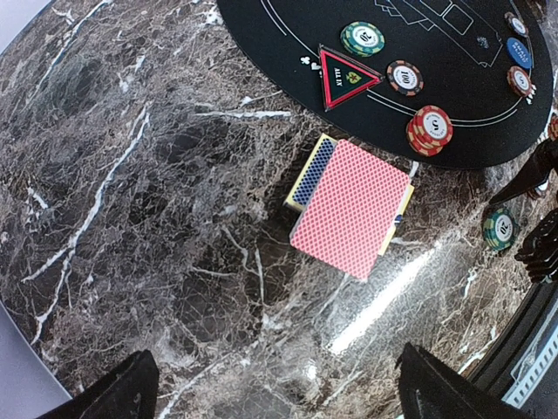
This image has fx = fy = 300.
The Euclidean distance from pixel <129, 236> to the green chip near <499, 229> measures 0.350 metres.
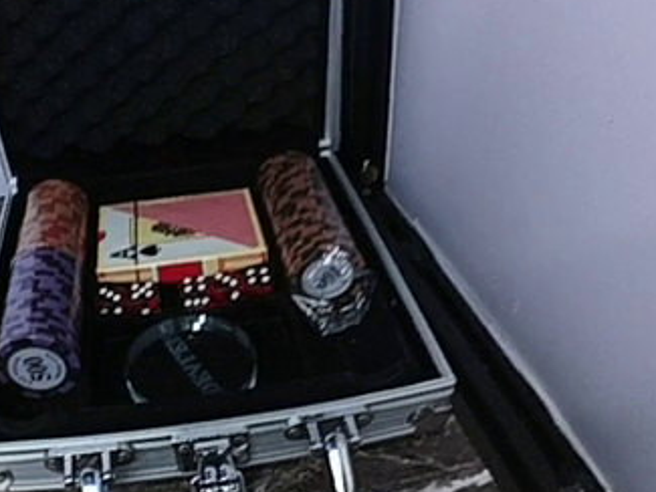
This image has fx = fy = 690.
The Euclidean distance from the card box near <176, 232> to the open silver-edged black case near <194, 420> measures 0.134 metres.
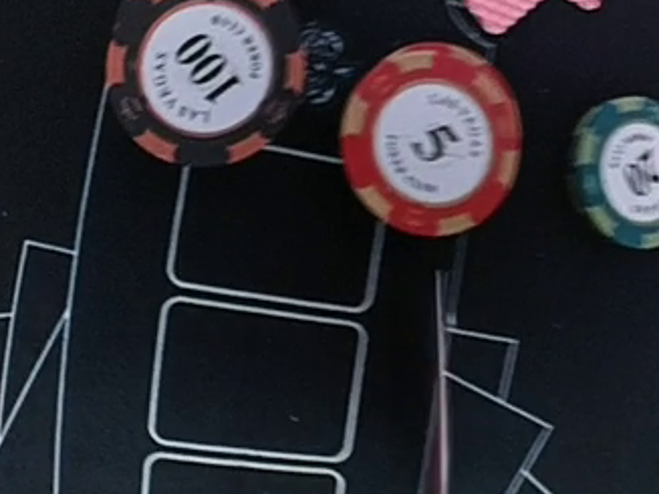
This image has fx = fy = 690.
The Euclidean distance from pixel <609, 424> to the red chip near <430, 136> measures 0.094 metres.
